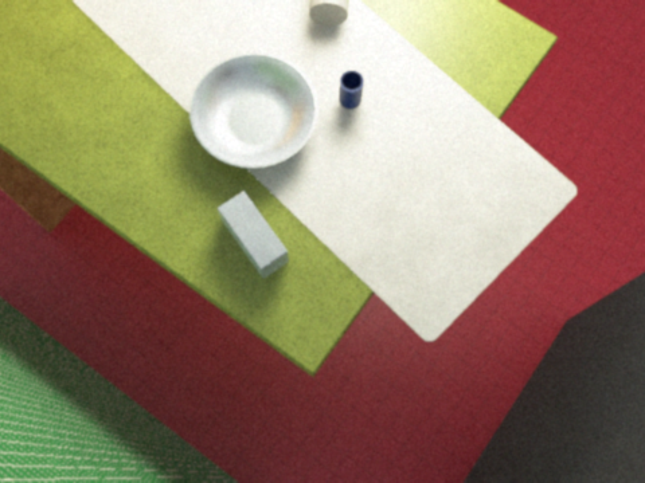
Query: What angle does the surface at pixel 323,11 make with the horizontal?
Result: 90 deg
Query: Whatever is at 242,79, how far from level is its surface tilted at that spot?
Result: 35 deg
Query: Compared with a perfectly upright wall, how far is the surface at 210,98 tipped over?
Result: 48 deg
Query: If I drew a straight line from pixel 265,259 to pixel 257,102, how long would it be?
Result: 22.0 cm
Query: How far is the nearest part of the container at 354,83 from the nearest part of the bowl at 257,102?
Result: 3.0 cm
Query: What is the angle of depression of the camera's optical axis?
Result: 73 deg
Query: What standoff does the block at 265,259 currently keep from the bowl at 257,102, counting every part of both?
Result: 3.2 cm
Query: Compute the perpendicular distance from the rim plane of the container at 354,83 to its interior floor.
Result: 3.7 cm
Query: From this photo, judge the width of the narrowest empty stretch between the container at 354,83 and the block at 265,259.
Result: 17.5 cm
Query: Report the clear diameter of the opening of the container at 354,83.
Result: 2.5 cm
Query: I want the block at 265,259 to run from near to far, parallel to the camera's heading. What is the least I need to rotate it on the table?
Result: 37 deg
